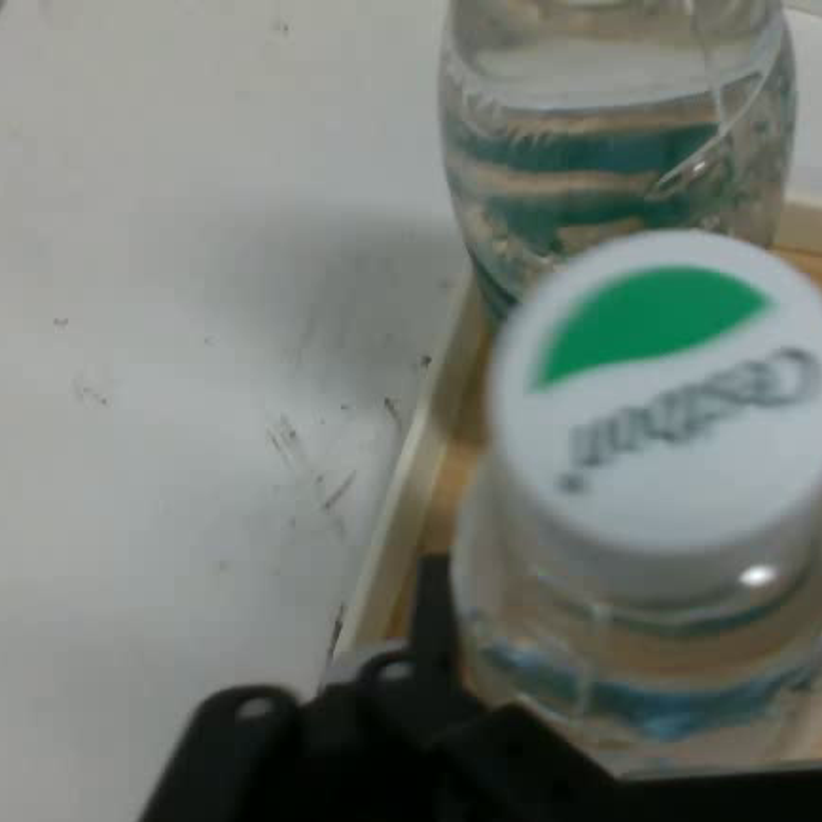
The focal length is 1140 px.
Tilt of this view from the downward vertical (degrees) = 24
